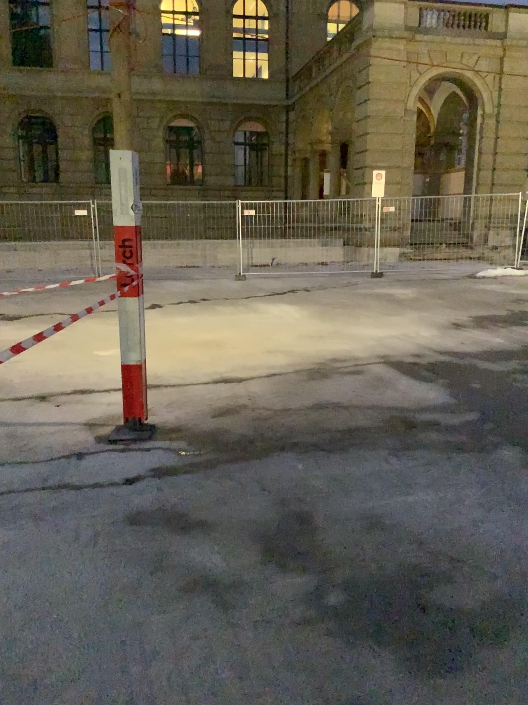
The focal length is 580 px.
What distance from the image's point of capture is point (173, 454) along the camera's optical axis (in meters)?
3.94

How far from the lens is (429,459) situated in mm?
3719

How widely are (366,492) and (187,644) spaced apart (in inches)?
57.4

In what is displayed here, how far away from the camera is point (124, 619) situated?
2.31 meters

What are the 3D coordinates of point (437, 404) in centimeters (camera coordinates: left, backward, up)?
(-142, -477, -49)

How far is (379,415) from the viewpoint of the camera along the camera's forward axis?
15.0 ft

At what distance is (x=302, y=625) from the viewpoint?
2.25 metres

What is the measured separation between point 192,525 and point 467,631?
1.40 meters

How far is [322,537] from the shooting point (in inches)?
113

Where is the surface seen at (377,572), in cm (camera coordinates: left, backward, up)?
(-50, -257, -100)

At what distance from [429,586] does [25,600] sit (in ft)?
5.57

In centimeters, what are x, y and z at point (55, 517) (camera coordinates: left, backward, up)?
(111, -312, -92)

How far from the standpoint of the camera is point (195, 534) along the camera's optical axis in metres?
2.93

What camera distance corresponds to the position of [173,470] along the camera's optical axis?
12.1 ft

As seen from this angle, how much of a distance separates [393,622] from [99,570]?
1308mm

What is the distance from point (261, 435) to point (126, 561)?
1716 millimetres

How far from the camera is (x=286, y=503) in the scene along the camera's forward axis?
322 cm
